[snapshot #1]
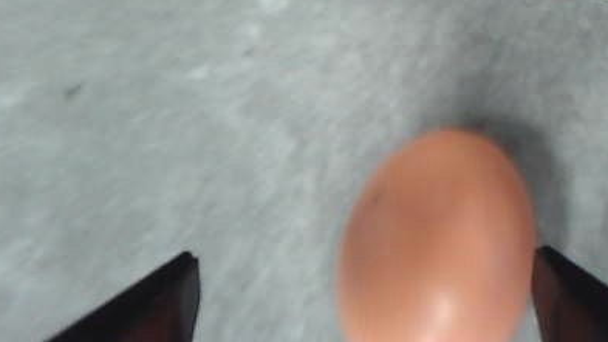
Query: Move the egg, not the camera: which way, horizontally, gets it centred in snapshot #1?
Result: Left
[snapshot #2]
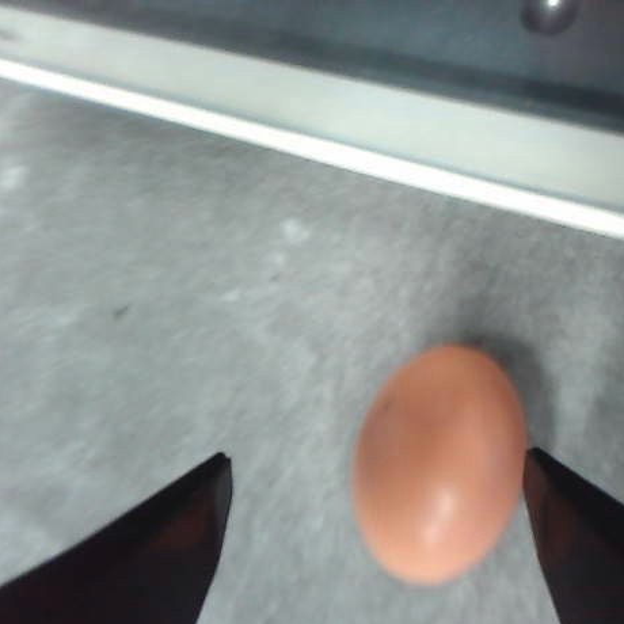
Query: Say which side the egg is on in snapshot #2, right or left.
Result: Right
